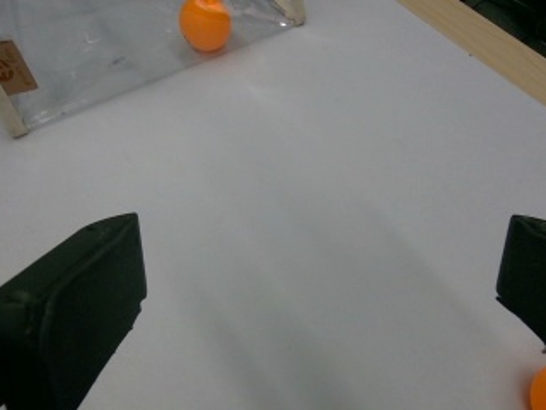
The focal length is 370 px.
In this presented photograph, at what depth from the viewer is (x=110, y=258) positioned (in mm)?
74

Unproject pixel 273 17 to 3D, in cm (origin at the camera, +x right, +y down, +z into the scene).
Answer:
(0.1, -17.0, 33.6)

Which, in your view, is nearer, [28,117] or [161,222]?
[161,222]

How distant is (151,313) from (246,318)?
0.051 m

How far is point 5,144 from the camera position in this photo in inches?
9.92

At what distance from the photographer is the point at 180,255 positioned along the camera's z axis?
21.9cm

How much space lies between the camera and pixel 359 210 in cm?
23.9

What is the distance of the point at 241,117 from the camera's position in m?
0.274

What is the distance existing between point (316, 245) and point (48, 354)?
0.587 feet

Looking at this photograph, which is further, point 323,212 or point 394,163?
point 394,163

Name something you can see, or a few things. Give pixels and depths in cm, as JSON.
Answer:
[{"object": "ball", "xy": [205, 26], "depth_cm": 28.1}]

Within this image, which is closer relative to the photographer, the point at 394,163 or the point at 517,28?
the point at 394,163

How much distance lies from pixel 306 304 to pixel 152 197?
11.6 cm

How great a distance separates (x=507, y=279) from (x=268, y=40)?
0.289 m

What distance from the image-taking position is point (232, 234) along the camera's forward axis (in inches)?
8.92

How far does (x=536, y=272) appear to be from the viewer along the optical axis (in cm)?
7.8

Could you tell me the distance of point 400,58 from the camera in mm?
317

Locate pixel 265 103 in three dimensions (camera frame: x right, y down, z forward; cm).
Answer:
(-0.6, -7.7, 28.2)
